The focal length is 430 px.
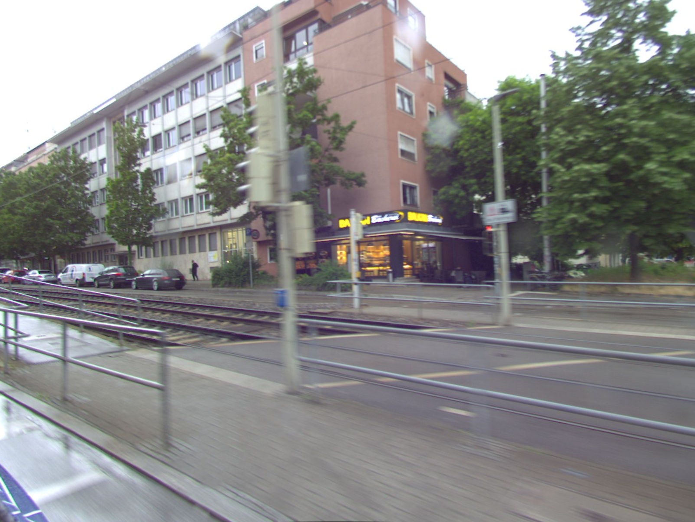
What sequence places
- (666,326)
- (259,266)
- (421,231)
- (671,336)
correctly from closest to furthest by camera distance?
(671,336)
(666,326)
(421,231)
(259,266)

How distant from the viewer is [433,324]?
1110 cm

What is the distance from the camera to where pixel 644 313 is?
1230 centimetres

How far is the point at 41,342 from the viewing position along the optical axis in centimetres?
801

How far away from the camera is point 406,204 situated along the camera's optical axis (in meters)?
28.1

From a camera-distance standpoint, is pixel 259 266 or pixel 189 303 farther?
pixel 259 266

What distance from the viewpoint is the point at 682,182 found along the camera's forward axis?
15.5 meters

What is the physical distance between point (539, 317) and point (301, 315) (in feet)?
21.5

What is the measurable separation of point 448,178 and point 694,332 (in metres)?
21.2

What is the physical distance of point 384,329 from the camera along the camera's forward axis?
35.6 ft

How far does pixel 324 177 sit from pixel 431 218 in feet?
23.9

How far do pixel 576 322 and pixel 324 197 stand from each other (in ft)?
62.1

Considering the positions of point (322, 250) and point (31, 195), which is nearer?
point (322, 250)

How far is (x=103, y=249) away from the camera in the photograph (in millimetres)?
47539

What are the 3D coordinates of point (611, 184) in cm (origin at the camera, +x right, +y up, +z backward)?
(1047, 295, -1734)

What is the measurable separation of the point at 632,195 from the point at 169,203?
34.6m

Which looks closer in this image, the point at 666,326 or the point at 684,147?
the point at 666,326

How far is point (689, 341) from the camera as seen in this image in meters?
7.68

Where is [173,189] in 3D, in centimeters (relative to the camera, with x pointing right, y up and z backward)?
(-1538, 607, -3787)

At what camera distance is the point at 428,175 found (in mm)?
28203

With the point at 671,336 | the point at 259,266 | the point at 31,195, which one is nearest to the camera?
the point at 671,336

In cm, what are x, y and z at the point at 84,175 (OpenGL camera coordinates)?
(-2682, 845, -4376)

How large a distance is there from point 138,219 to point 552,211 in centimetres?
3116
